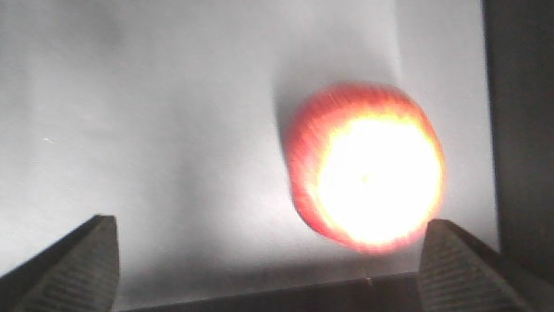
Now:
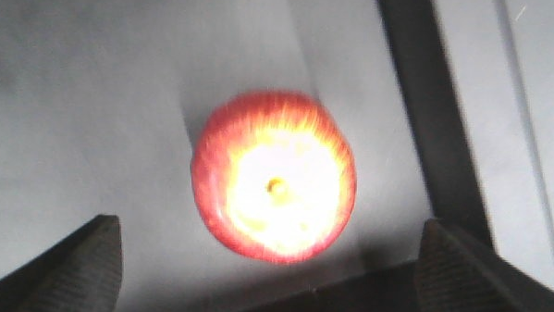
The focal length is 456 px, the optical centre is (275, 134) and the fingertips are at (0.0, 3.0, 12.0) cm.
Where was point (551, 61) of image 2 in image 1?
out of view
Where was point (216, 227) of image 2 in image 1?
[305, 205]
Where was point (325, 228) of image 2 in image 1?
[411, 224]
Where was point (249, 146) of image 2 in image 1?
[350, 133]
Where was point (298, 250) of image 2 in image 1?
[380, 241]
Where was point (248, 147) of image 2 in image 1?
[349, 134]
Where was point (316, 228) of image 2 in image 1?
[402, 223]
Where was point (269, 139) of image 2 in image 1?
[372, 129]
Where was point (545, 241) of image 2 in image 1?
out of view
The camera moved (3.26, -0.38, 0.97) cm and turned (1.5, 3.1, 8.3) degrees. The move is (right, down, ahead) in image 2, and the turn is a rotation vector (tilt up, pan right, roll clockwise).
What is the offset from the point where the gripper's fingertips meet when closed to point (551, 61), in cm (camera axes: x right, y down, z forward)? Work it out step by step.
Same point in image 1: out of view, so can't triangulate
Depth: about 19.6 cm
Right of the camera: about 11.7 cm
Down from the camera: about -3.1 cm
Offset = (right, down, depth) - fingertips = (11.7, -3.1, 19.6) - (0.0, 3.0, 12.0) = (11.7, -6.1, 7.6) cm
Between the fingers? no
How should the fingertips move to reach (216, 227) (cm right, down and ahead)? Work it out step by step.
Same point in image 1: (305, 205)
Lens distortion: small
Without the rotation = (305, 205) rotated by (-1.5, -3.1, -8.3) degrees = (291, 214)
Disparity in x = 291 - 216 = 75 px
Pixels from centre = 291 - 275 = 16 px
Depth = (focal length * move right - pixels from centre * move ahead) / disparity = (456 * 3.26 - 16 * 0.97) / 75 = (1486.56 - 15.52) / 75 = 1471.04 / 75 = 19.6 cm
Right of the camera = (x - centre x) * depth / focal length = (216 - 275) * 19.6 / 456 = -2.5 cm
Down from the camera = (y - centre y) * depth / focal length = (227 - 134) * 19.6 / 456 = 4.0 cm
Offset = (right, down, depth) - fingertips = (-2.5, 4.0, 19.6) - (0.0, 3.0, 12.0) = (-2.5, 1.0, 7.6) cm
Between the fingers? no
